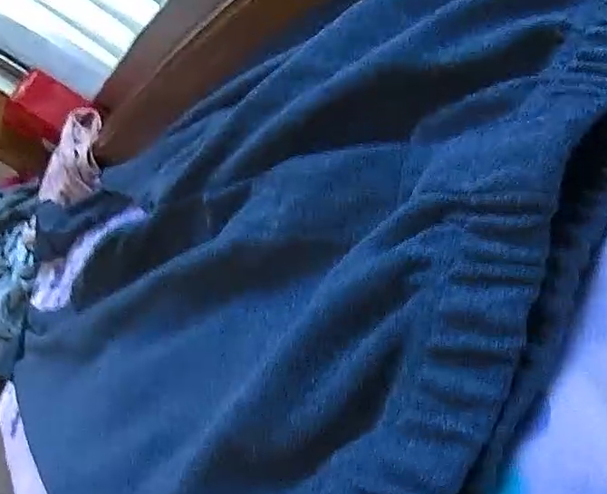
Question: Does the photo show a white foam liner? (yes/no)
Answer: no

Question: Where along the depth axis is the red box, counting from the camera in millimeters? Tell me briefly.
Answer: The camera is 884 mm from the red box.

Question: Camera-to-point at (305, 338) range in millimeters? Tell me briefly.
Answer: Roughly 147 mm.

